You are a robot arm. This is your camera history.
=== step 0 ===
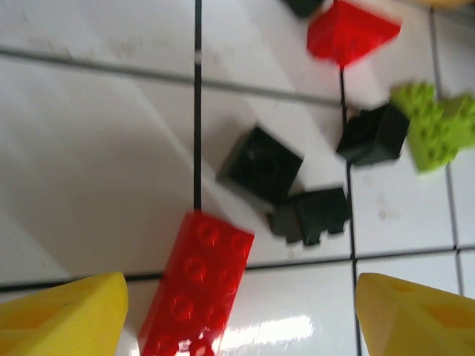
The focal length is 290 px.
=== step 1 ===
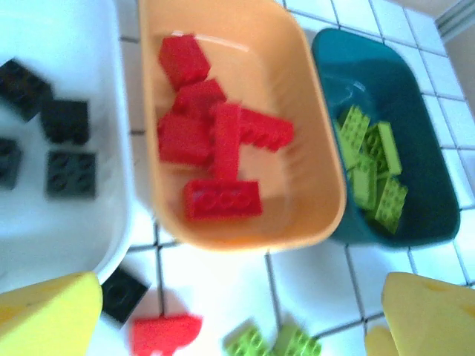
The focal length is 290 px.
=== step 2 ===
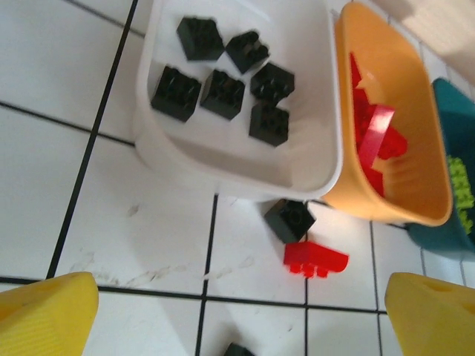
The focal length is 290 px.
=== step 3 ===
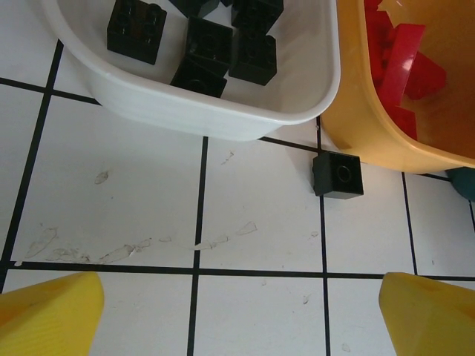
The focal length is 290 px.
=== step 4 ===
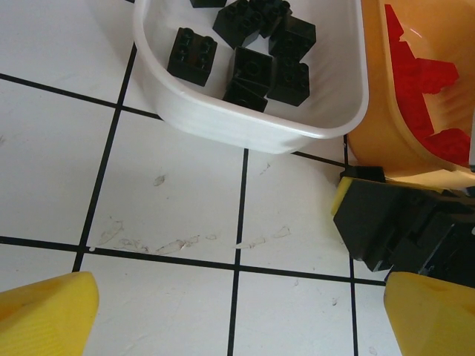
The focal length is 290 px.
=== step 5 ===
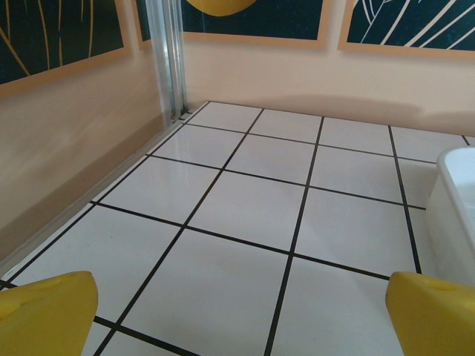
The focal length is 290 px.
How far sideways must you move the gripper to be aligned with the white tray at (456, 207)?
6.0 inches to the right, roughly.

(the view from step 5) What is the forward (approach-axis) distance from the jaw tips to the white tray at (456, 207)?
About 4.1 inches along the axis.

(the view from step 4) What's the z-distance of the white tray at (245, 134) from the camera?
Approximately 7.7 inches.

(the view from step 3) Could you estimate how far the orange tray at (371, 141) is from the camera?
About 8.5 inches from the camera.

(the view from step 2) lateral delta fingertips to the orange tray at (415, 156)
Approximately 8.5 inches to the right.

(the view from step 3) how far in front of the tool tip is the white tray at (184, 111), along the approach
Approx. 3.5 inches.

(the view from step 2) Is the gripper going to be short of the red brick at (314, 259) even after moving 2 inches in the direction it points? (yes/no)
Yes

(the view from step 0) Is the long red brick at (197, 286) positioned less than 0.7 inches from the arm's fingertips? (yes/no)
No

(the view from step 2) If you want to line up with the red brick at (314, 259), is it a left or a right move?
That's right.

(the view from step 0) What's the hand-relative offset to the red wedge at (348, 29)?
Move 2.4 inches to the right, 3.0 inches up and 4.6 inches forward.

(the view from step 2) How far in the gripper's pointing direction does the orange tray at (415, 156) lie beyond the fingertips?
About 10.4 inches along the axis.

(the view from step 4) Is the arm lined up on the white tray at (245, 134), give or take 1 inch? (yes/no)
Yes

